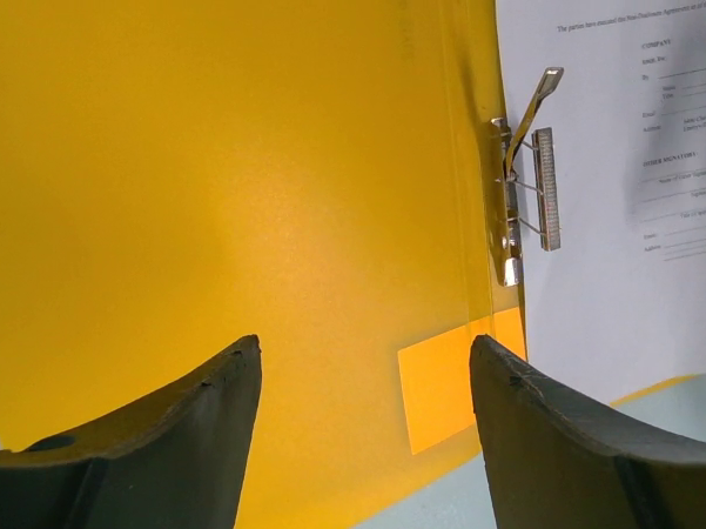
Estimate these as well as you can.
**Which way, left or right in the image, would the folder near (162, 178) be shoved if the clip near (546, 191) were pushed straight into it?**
Left

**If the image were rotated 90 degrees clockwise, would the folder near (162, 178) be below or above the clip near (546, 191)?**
Above

